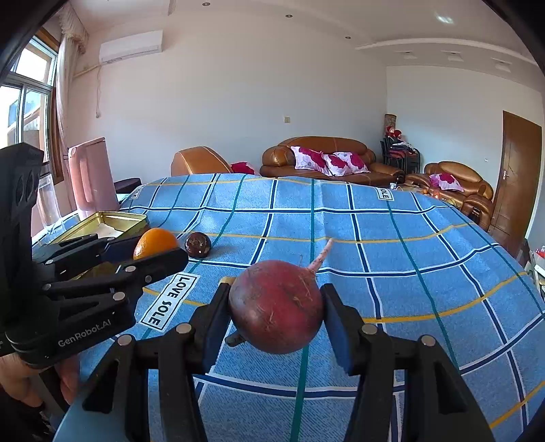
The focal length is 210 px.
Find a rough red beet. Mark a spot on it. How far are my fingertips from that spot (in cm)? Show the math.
Where the fingertips would meet: pixel (276, 291), depth ≈ 12.9 cm
Rough red beet: pixel (275, 307), depth ≈ 8.8 cm
Ahead = object depth - fingertip depth = 8.8 - 12.9 = -4.1 cm
Right of the fingertips ≈ -0.1 cm
Down from the fingertips ≈ -0.4 cm
Straight-line distance = √(ahead² + right² + down²) = √((-4.1)² + (-0.1)² + (-0.4)²) = 4.1 cm
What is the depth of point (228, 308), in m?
0.099
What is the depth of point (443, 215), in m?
0.302
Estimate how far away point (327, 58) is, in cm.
241.9
